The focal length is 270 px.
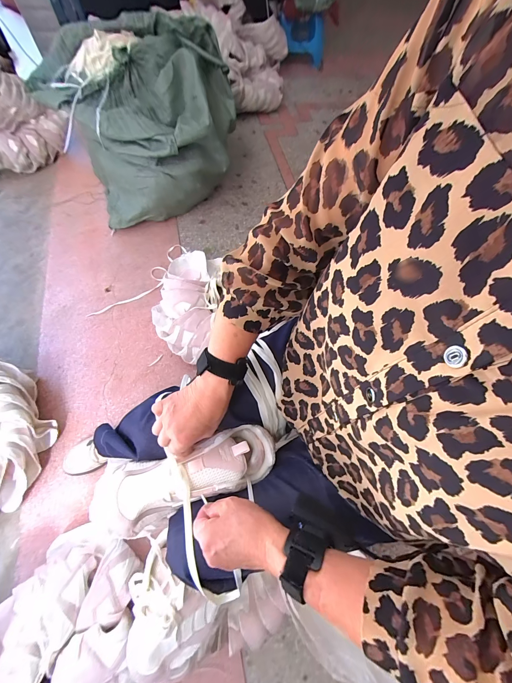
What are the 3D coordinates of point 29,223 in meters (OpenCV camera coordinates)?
(-0.971, -0.509, 1.156)

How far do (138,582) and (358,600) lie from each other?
1.388 feet

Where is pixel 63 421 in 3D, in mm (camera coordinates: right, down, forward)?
(-570, 235, 805)

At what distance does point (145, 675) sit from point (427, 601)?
1.689 feet

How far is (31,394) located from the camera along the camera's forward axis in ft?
2.59

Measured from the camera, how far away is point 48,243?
1.06m

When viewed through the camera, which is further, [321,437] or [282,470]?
[282,470]

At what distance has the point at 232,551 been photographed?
0.28 metres

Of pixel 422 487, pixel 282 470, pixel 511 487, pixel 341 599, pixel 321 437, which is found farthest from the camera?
pixel 282 470

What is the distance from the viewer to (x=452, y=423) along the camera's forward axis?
15.4cm

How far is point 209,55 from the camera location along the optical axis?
101.3 centimetres

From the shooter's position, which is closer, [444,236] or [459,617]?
[444,236]

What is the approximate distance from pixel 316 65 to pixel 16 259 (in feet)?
7.09

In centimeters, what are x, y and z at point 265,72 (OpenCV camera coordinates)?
(5.3, -157.4, 156.6)

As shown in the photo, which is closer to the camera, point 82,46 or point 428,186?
point 428,186

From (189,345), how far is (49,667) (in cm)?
71.2

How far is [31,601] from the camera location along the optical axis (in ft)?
1.83

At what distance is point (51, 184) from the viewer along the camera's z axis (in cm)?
123.9

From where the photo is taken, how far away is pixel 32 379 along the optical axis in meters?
0.82

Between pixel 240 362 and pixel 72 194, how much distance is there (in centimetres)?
139.6

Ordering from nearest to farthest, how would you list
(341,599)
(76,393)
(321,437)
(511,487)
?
1. (511,487)
2. (341,599)
3. (321,437)
4. (76,393)

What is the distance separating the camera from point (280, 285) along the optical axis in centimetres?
29.1

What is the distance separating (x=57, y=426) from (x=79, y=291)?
1.608 feet
